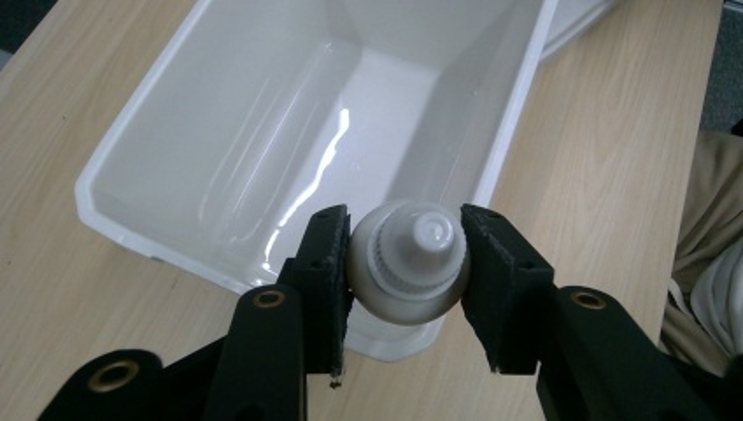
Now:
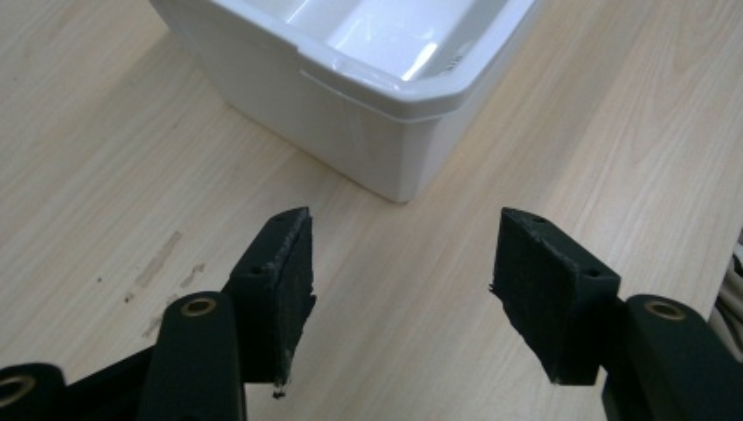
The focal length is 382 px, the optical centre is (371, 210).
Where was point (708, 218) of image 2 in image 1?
[640, 293]
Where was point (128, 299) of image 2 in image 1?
out of view
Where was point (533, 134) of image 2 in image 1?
hidden
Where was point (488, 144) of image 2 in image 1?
hidden
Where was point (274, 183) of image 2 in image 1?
hidden
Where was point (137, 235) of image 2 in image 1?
hidden
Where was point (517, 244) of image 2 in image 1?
on the gripper
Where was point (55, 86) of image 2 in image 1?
[50, 263]
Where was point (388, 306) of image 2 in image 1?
out of view
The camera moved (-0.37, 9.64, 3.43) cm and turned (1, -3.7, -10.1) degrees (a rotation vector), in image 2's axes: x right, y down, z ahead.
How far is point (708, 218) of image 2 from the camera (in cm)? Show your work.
In image 1: (640, 293)
Lens distortion: small
With the camera's turn undone = (640, 293) rotated by (-1, 3.7, 10.1) degrees = (659, 355)
Shift in y = 355 - 218 = 137 px
Pixels from centre = 355 - 210 = 145 px
Depth = (focal length × move down - pixels from centre × move ahead) / shift = (382 × 9.64 - 145 × 3.43) / 137 = (3682.48 - 497.35) / 137 = 3185.13 / 137 = 23.2 cm
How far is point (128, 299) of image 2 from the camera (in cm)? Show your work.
In image 1: out of view, so can't triangulate
Estimated depth ≈ 22.7 cm
